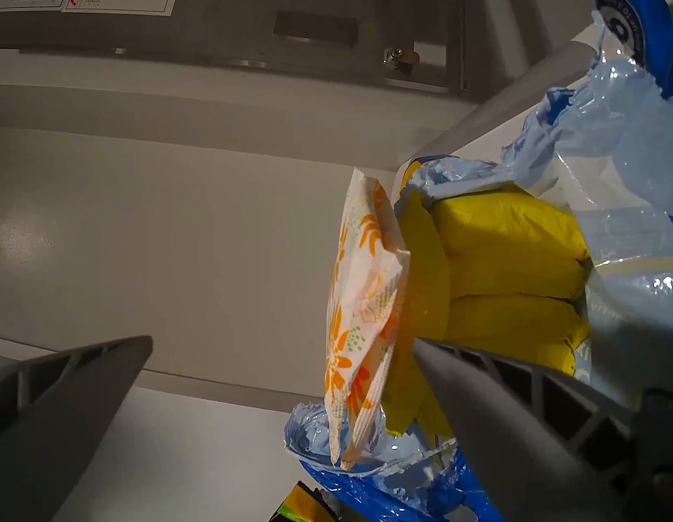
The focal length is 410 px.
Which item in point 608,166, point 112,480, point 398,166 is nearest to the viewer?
point 608,166

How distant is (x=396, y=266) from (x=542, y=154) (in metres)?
0.09

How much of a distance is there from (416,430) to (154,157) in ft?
2.30

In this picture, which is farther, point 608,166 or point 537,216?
point 537,216

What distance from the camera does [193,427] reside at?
220.5cm

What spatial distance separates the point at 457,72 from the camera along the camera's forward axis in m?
0.41

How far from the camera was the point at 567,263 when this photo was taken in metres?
0.22

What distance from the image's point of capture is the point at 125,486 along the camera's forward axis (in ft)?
7.36

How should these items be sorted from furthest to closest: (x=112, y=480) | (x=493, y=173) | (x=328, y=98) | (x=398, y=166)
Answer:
(x=112, y=480) → (x=398, y=166) → (x=328, y=98) → (x=493, y=173)

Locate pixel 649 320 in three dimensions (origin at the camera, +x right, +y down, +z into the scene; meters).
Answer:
(0.127, 0.025, 0.158)

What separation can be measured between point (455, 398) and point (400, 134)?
0.48 m

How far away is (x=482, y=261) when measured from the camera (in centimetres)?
20.8

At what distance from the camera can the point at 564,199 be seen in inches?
7.75

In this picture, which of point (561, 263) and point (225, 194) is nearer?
point (561, 263)

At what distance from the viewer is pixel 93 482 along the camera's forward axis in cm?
224.3

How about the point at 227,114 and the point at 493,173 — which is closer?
the point at 493,173

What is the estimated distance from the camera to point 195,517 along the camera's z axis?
2.28 m

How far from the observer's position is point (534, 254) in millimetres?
211

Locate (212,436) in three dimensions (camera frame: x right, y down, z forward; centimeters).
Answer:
(-67.8, 100.6, 221.4)

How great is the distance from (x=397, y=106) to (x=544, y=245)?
12.98 inches

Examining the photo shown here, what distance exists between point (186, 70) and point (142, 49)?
0.09 m

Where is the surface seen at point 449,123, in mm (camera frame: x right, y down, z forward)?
(141, -165, 493)

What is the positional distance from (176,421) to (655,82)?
2.51 m
